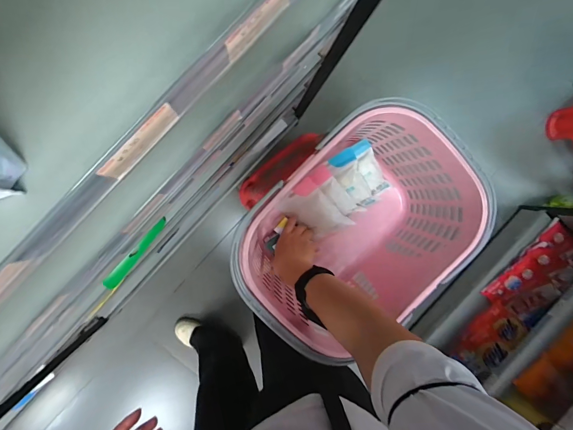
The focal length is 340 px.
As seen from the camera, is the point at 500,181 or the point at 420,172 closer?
the point at 420,172

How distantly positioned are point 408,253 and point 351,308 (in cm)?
32.5

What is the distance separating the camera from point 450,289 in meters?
1.216

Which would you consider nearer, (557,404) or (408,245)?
(408,245)

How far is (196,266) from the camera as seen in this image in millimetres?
1290

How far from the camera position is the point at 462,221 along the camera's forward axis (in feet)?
1.979

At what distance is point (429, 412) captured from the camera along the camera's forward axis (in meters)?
0.248

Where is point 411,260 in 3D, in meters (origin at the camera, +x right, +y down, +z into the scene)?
(0.251, 0.090, 0.678)

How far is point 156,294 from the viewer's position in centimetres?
129.6

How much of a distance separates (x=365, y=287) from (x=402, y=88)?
5.123ft

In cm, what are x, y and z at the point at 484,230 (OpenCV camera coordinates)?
(33.1, 2.6, 56.7)

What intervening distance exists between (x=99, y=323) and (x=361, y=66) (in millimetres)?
1895

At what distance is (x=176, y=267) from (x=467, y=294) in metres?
1.064

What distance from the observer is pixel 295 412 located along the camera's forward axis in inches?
17.02

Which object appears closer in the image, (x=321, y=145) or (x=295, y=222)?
(x=321, y=145)

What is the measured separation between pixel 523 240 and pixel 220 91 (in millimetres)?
1270

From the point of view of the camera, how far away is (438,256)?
63.0cm

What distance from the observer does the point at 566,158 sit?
4.451 feet

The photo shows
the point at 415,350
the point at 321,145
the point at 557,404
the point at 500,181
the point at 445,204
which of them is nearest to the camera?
the point at 415,350

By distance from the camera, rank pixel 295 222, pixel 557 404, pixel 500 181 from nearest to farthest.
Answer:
1. pixel 295 222
2. pixel 557 404
3. pixel 500 181

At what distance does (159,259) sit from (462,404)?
93.0 centimetres

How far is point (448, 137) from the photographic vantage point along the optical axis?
537mm

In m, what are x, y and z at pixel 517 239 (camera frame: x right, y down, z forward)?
(0.841, 0.090, 1.230)
